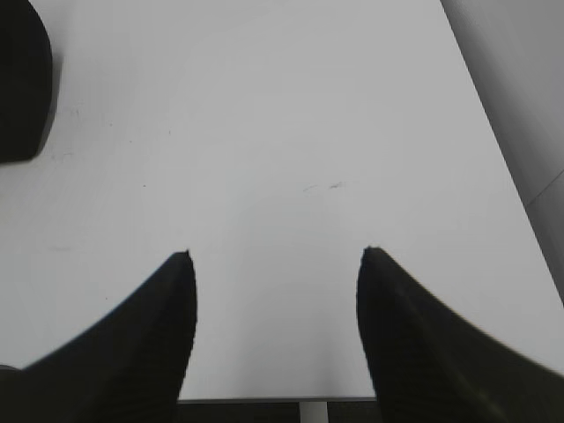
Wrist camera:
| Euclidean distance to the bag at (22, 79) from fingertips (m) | 0.354 |
